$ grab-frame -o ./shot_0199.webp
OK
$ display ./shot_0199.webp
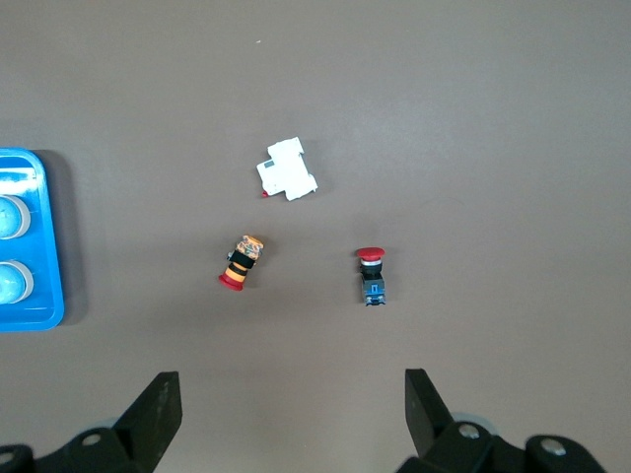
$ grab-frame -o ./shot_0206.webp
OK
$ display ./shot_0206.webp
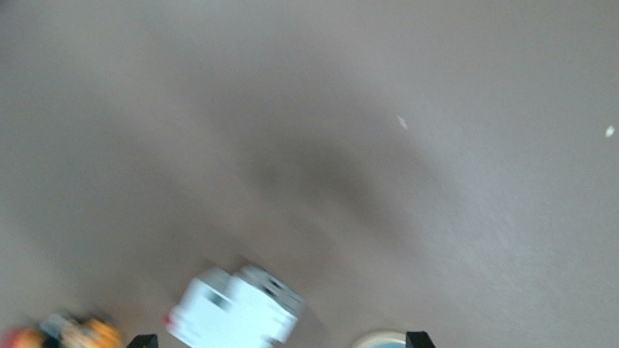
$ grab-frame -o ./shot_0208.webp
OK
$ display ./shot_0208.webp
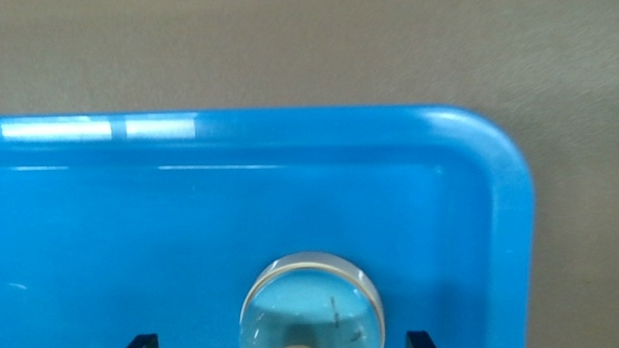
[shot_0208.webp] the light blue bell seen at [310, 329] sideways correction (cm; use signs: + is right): 1.1
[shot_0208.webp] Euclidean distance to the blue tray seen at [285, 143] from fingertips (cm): 7.7
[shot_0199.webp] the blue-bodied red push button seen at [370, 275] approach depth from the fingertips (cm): 36.7
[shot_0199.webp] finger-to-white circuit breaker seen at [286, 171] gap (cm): 37.9
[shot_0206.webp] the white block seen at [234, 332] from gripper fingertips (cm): 12.4
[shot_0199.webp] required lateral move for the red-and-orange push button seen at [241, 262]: left
